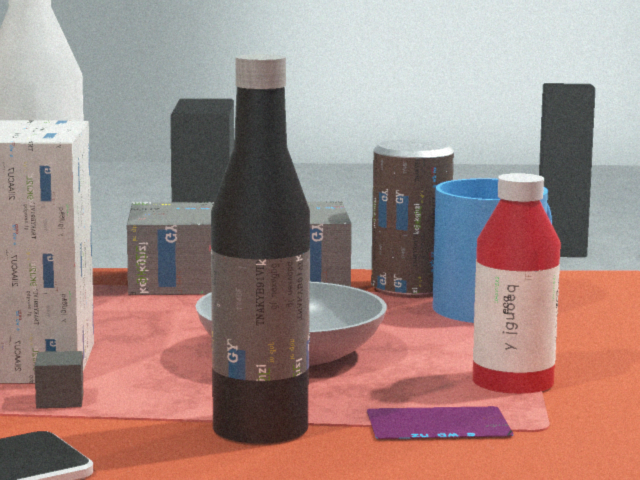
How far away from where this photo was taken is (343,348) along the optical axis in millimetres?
1057

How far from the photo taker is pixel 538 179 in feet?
3.336

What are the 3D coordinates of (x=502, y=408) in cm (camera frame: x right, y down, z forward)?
(11.9, 10.9, 99.9)

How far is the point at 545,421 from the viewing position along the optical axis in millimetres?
975

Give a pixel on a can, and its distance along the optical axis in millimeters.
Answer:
(406, 214), 1243 millimeters

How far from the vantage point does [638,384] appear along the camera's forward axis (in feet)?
3.458

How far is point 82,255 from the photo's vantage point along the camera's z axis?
1.058 meters

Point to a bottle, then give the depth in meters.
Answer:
(260, 270), 0.908 meters

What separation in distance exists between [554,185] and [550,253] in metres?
3.287

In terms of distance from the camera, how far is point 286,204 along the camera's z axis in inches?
35.72

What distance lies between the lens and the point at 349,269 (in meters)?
1.269

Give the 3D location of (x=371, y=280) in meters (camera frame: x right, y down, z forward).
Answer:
(0.043, 0.034, 1.286)

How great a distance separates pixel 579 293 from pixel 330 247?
213 millimetres

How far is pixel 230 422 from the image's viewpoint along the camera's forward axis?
36.82 inches

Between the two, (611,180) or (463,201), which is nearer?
(463,201)

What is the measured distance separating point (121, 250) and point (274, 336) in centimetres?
346.1

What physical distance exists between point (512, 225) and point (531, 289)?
0.044m

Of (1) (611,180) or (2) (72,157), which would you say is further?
(1) (611,180)

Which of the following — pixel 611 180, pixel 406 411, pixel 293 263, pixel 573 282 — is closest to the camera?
pixel 293 263
